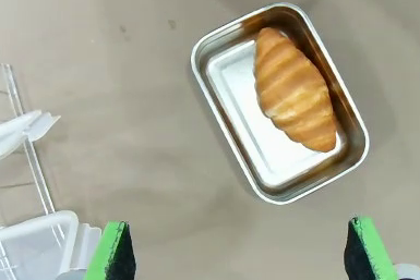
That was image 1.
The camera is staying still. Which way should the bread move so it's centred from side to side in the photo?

left

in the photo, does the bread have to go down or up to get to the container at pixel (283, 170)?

down

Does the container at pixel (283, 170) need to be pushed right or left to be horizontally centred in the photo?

left

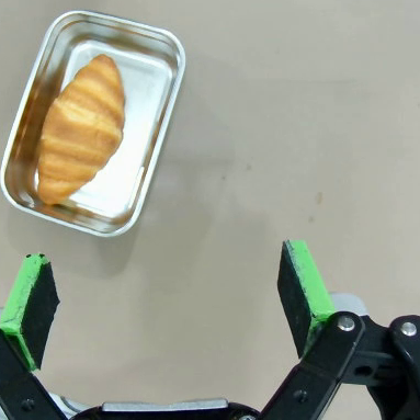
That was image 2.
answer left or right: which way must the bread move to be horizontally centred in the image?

right

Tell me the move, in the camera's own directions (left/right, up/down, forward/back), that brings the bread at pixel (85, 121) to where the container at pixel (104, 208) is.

right: 0.011 m, down: 0.080 m, forward: 0.044 m

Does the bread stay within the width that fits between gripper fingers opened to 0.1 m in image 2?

yes

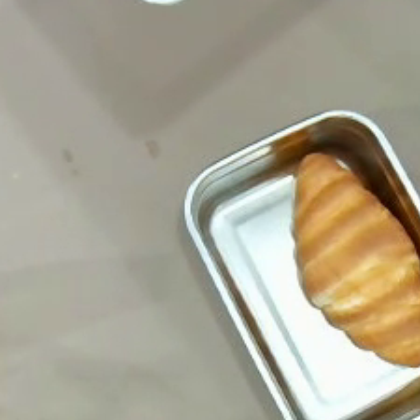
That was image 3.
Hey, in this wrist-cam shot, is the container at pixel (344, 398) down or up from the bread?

down

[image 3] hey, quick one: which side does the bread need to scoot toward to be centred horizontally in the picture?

left

